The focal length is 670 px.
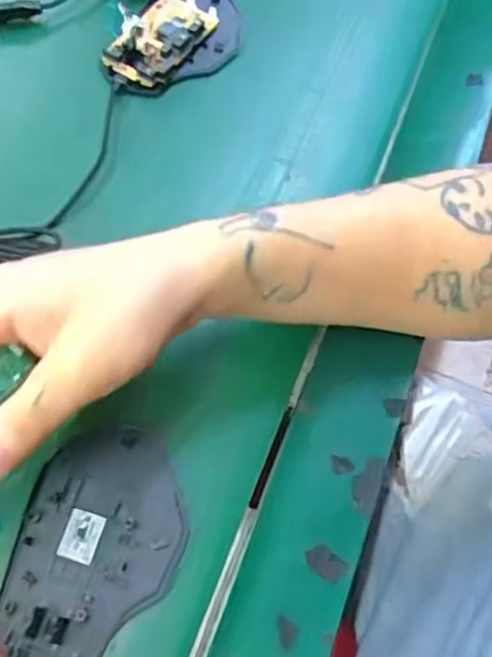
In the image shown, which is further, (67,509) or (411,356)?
(411,356)

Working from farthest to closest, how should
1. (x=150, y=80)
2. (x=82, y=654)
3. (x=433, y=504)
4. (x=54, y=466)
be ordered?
(x=433, y=504) > (x=150, y=80) > (x=54, y=466) > (x=82, y=654)

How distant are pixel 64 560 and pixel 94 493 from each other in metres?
0.031

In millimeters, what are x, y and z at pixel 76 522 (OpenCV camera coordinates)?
(-78, 89, 310)

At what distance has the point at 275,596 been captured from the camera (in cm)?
30.5

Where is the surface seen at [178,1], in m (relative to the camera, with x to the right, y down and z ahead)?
(-0.047, -0.228, 0.457)

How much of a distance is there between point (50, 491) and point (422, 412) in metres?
0.290

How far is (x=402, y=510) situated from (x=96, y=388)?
304 millimetres

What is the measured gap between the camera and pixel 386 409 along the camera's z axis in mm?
341

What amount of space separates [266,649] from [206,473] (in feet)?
0.294

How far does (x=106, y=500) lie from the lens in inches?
12.45

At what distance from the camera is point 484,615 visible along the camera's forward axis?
42.9cm

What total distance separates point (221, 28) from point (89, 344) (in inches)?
11.61

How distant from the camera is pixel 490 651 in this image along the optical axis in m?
0.410

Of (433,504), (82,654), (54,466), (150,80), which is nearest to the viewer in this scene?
(82,654)

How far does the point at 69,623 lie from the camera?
29.4cm

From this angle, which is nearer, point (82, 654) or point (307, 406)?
point (82, 654)

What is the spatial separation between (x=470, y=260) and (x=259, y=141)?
0.307m

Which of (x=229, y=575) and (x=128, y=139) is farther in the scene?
(x=128, y=139)

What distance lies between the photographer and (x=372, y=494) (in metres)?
0.328

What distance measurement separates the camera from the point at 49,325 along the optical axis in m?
0.264

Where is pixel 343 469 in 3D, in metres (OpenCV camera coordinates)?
(0.047, 0.069, 0.331)

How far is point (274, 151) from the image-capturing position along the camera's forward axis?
0.582m
